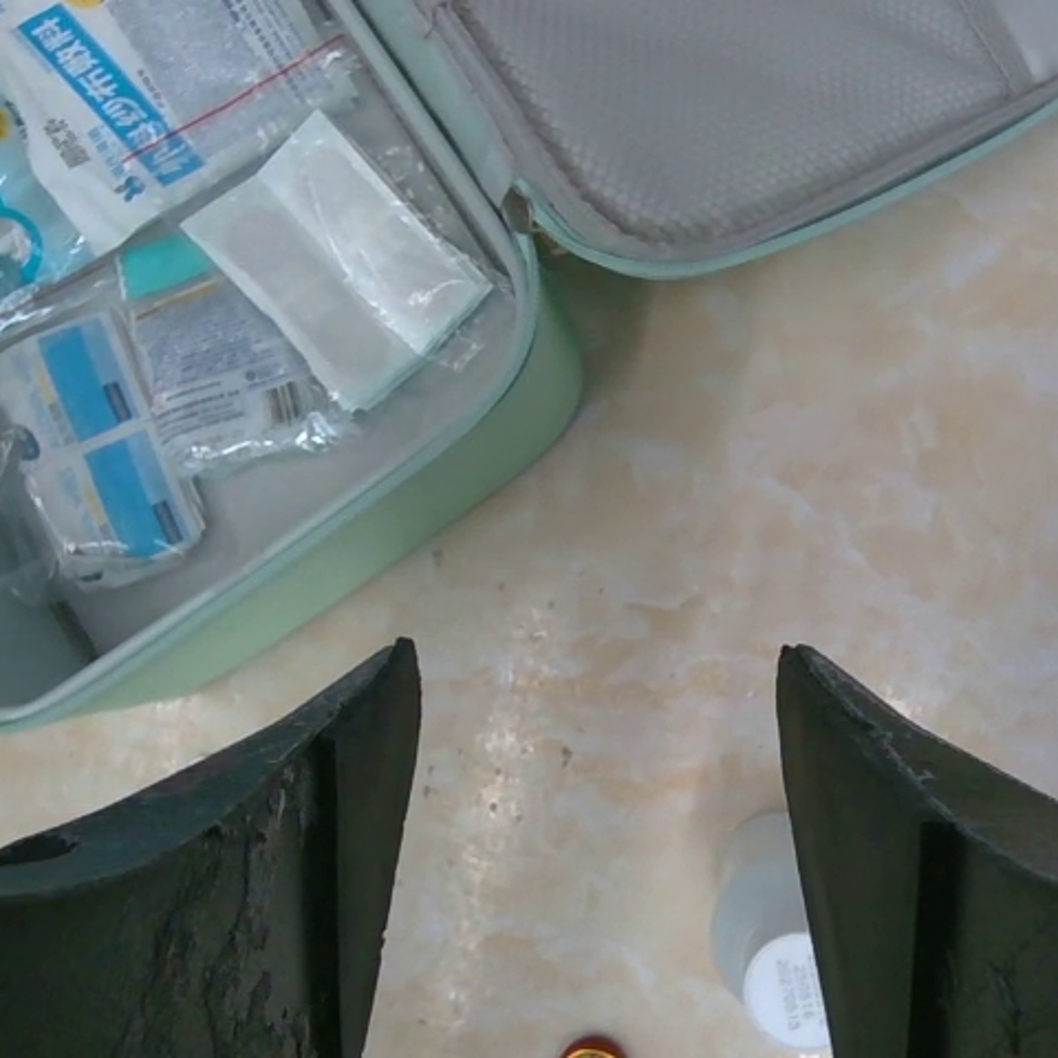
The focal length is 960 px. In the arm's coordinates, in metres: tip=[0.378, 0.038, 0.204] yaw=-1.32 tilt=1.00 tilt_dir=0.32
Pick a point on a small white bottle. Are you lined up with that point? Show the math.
Small white bottle: at (761, 948)
Going straight down, the gripper lands at: (665, 663)
Error right in the picture ~ 0.029 m
Error up in the picture ~ -0.068 m
Picture right, in the arm's axes = (cos(yaw), sin(yaw)) = (cos(-1.32), sin(-1.32)) = (0.248, -0.969)
Picture up, in the arm's axes = (-sin(yaw), cos(yaw)) = (0.969, 0.248)
Move = error right * picture right + error up * picture up = 0.029 * (0.248, -0.969) + (-0.068) * (0.969, 0.248) = (-0.059, -0.045) m
New position = tip + move = (0.378, 0.038) + (-0.059, -0.045) = (0.319, -0.007) m
Distance to move = sqrt((-0.059)**2 + (-0.045)**2) = 0.074 m
Lined up (within 0.02 m)? 0.074 >= 0.02, so no
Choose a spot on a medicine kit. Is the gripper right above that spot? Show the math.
Medicine kit: at (144, 342)
Going straight down, the gripper lands at: (665, 663)
Error right in the picture ~ -0.189 m
Error up in the picture ~ 0.116 m
Picture right, in the arm's axes = (cos(yaw), sin(yaw)) = (cos(-1.32), sin(-1.32)) = (0.248, -0.969)
Picture up, in the arm's axes = (-sin(yaw), cos(yaw)) = (0.969, 0.248)
Move = error right * picture right + error up * picture up = -0.189 * (0.248, -0.969) + 0.116 * (0.969, 0.248) = (0.066, 0.212) m
New position = tip + move = (0.378, 0.038) + (0.066, 0.212) = (0.444, 0.250) m
Distance to move = sqrt(0.066**2 + 0.212**2) = 0.222 m
Lined up (within 0.02 m)? 0.222 >= 0.02, so no
